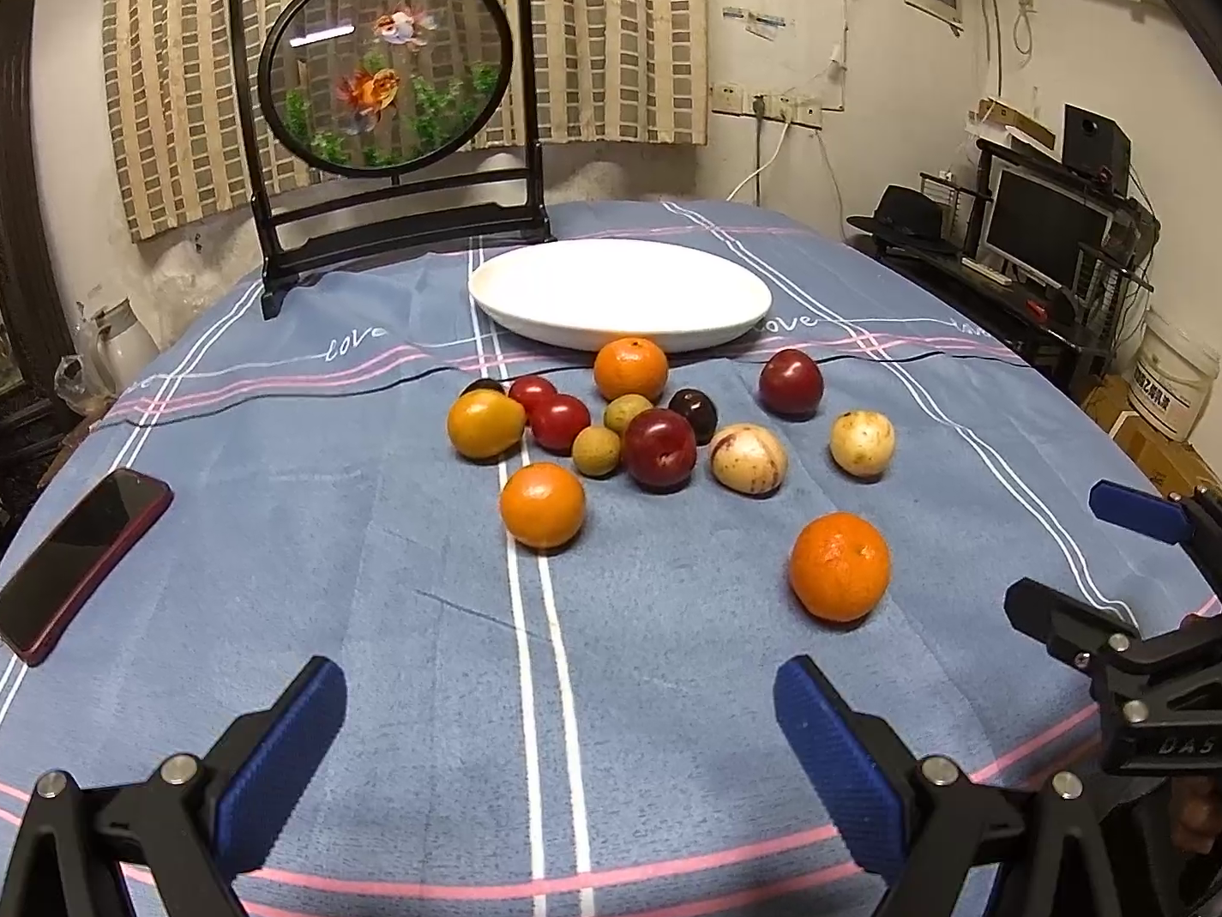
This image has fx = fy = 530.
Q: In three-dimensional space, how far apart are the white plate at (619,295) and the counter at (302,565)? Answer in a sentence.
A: It's about 13.9 inches.
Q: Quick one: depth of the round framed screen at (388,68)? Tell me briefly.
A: Roughly 16.6 inches.
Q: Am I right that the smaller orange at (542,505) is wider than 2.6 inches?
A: no
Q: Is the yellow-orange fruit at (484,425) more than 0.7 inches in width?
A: yes
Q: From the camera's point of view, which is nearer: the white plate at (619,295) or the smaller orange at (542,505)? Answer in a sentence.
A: The smaller orange is the nearer one.
